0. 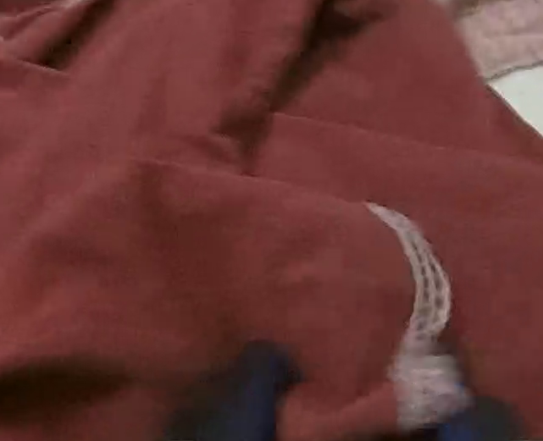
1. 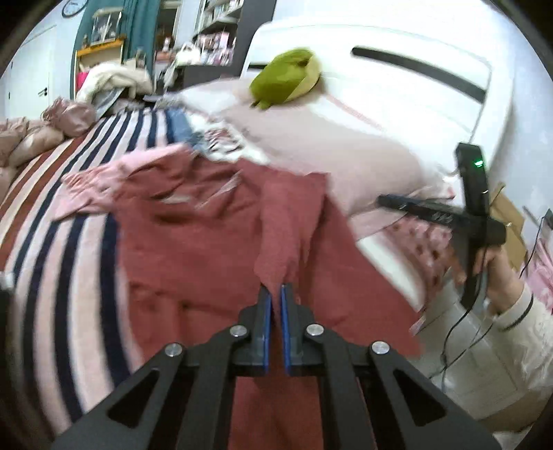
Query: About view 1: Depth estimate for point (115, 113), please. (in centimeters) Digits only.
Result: 111.9
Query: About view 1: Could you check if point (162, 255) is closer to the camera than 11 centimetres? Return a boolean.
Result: False
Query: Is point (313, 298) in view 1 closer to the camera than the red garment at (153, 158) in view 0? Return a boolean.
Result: False
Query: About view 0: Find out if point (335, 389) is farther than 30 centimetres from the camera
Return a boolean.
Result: False
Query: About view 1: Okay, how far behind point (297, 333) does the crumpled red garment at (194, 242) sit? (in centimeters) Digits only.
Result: 13.9
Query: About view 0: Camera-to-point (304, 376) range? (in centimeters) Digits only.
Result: 11.2
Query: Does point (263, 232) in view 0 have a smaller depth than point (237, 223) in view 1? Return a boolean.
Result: True
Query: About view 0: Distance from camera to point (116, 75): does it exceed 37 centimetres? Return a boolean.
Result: False
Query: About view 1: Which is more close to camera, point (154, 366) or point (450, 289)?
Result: point (154, 366)
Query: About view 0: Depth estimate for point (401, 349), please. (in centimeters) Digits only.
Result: 11.4
